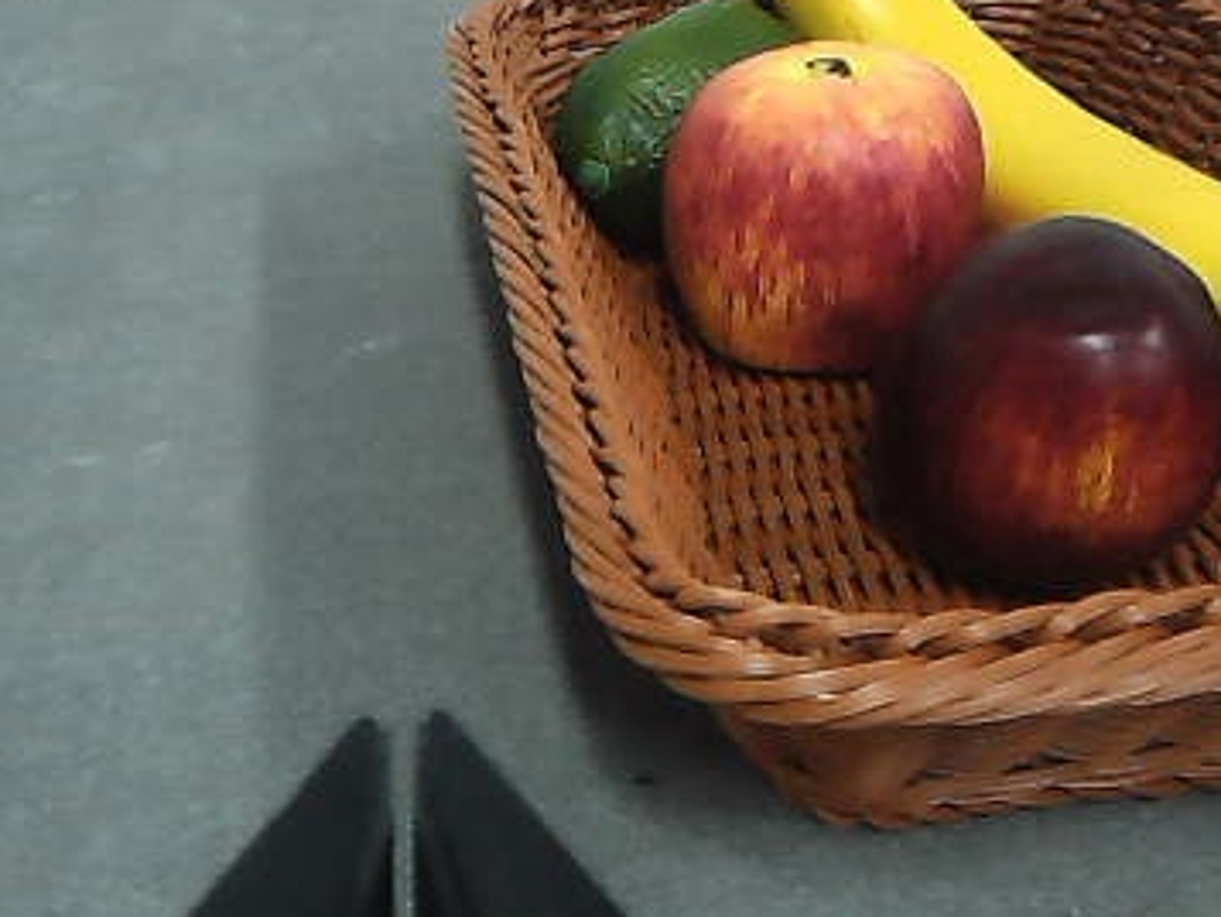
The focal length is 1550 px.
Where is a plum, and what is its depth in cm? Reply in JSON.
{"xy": [1065, 398], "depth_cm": 26.3}
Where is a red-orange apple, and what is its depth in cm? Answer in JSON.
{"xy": [822, 196], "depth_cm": 32.1}
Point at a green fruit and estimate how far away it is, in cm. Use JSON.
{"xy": [654, 94], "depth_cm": 38.7}
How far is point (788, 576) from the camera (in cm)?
30.1
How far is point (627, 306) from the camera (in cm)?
38.1
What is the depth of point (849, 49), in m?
0.347
